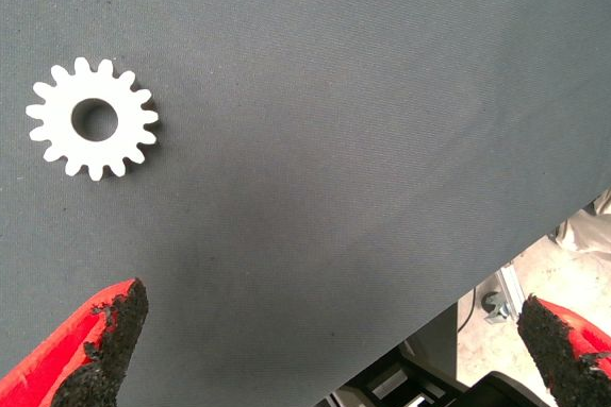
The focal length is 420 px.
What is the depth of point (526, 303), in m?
0.097
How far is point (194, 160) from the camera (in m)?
0.174
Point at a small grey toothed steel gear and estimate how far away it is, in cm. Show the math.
Position in the image: (84, 85)
Opposite edges: (87, 167), (95, 71)
Size in the image = √((95 - 87)² + (167 - 71)²) = 96 px
Actual size ≈ 3.3 cm
Distance from the camera = focal length × actual size / size in the image = 420 × 3.3 / 96 = 14.4 cm
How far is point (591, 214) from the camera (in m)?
1.014
